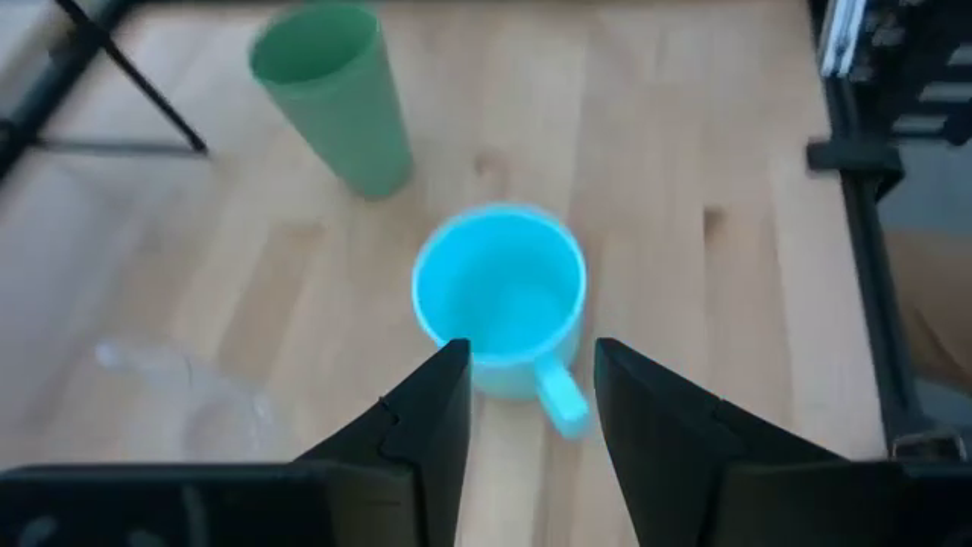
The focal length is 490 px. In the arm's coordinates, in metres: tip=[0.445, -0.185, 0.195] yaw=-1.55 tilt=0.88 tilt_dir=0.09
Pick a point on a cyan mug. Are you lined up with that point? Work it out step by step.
Cyan mug: at (497, 274)
Going straight down, the gripper lands at: (539, 485)
Offset right in the picture ≈ -0.019 m
Offset up in the picture ≈ 0.110 m
Picture right, in the arm's axes = (cos(yaw), sin(yaw)) = (cos(-1.55), sin(-1.55)) = (0.021, -1.000)
Picture up, in the arm's axes = (-sin(yaw), cos(yaw)) = (1.000, 0.021)
Move = offset right * picture right + offset up * picture up = -0.019 * (0.021, -1.000) + 0.110 * (1.000, 0.021) = (0.110, 0.021) m
New position = tip + move = (0.445, -0.185) + (0.110, 0.021) = (0.555, -0.164) m
Distance to move = sqrt(0.110^2 + 0.021^2) = 0.112 m
Lined up (within 0.02 m)? 0.112 >= 0.02, so no
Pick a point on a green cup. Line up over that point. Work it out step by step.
Green cup: at (319, 55)
Going straight down, the gripper lands at: (539, 485)
Offset right in the picture ≈ -0.134 m
Offset up in the picture ≈ 0.259 m
Picture right, in the arm's axes = (cos(yaw), sin(yaw)) = (cos(-1.55), sin(-1.55)) = (0.021, -1.000)
Picture up, in the arm's axes = (-sin(yaw), cos(yaw)) = (1.000, 0.021)
Move = offset right * picture right + offset up * picture up = -0.134 * (0.021, -1.000) + 0.259 * (1.000, 0.021) = (0.256, 0.139) m
New position = tip + move = (0.445, -0.185) + (0.256, 0.139) = (0.701, -0.046) m
Distance to move = sqrt(0.256^2 + 0.139^2) = 0.291 m
Lined up to begin with (within 0.02 m)? 0.291 >= 0.02, so no
